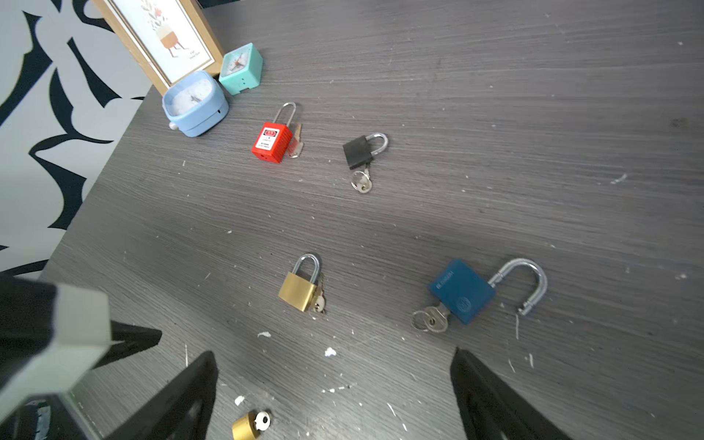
If a loop walks image rows from top to bottom, which of the blue padlock located at (463, 292) or the red padlock located at (270, 147) does it hit last?
=> The blue padlock
In a mirror-image copy of this photo, is the blue padlock located at (463, 292) to the left or right of the big gold padlock located at (297, 290)?
=> Left
